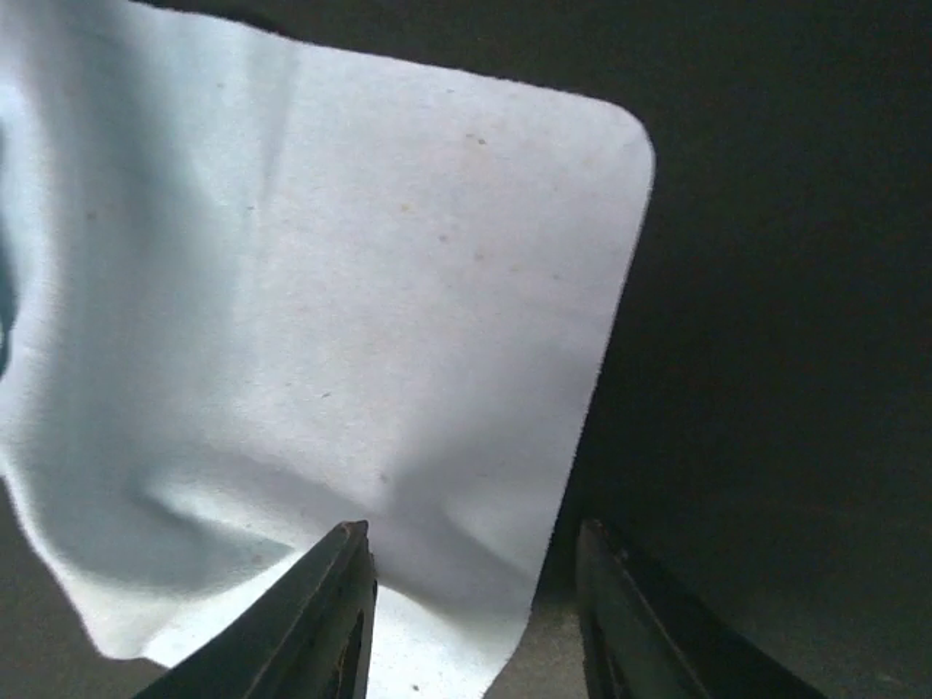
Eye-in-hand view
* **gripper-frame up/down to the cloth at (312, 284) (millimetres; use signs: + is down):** -38
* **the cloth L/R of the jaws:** left
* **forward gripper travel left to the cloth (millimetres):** 24
